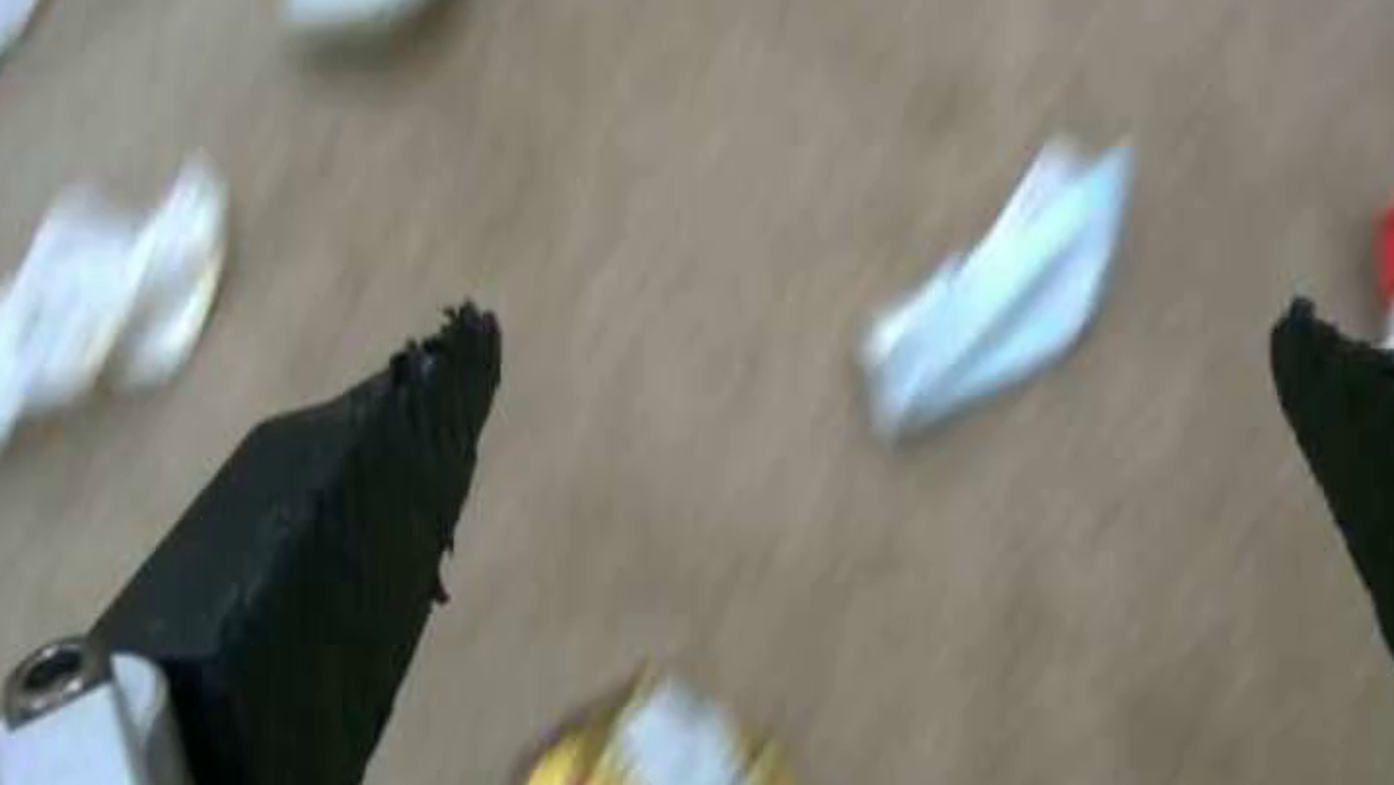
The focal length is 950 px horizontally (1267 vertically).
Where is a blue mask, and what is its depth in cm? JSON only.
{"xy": [999, 291], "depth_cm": 41.4}
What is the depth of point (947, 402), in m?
0.404
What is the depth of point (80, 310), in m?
0.410
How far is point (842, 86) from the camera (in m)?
0.497
